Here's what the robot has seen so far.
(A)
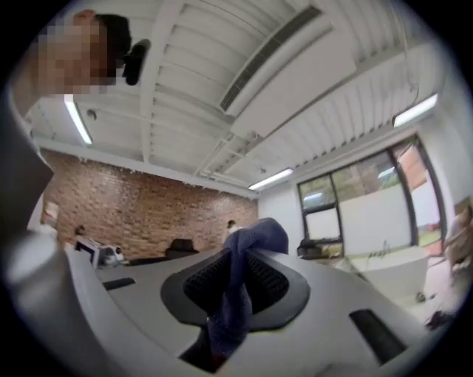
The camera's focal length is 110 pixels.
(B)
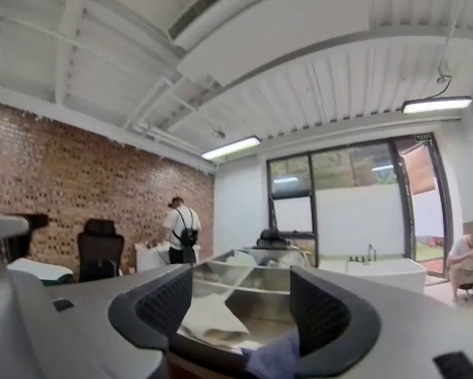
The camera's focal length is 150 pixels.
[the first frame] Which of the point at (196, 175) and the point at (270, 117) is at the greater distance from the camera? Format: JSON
{"answer": "point at (196, 175)"}

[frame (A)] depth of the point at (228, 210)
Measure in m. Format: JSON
{"answer_m": 3.23}

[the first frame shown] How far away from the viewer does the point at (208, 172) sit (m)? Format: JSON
{"answer_m": 2.54}

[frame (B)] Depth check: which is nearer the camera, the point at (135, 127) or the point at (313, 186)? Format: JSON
{"answer": "point at (135, 127)"}

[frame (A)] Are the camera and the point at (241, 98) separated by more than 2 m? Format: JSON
{"answer": false}

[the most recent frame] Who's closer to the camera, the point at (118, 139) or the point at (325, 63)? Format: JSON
{"answer": "point at (325, 63)"}

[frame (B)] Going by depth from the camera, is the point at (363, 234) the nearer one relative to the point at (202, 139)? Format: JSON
{"answer": true}

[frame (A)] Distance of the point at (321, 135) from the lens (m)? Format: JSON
{"answer_m": 1.83}

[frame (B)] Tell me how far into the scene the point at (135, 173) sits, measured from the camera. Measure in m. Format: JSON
{"answer_m": 2.46}

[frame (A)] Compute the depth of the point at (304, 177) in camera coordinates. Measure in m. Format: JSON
{"answer_m": 3.02}

